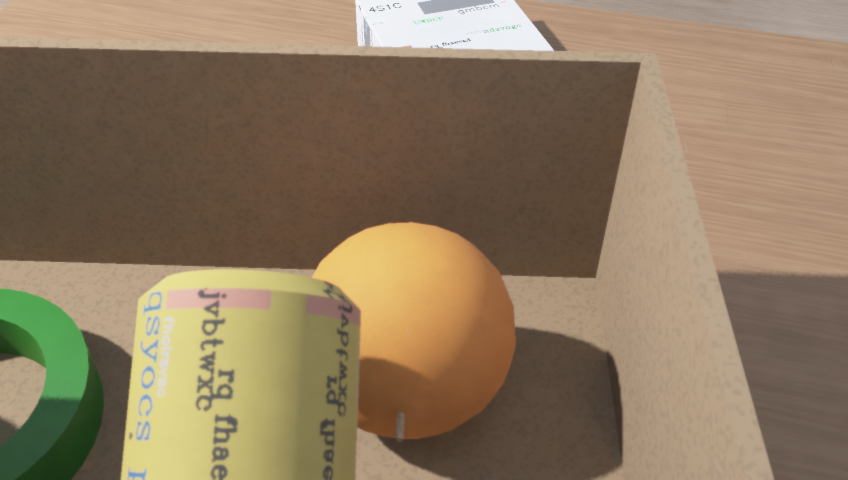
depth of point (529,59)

32 cm

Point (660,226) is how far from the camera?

29 cm

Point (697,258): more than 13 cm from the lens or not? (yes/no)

Yes

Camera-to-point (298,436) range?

22 cm

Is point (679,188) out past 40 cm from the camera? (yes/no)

No

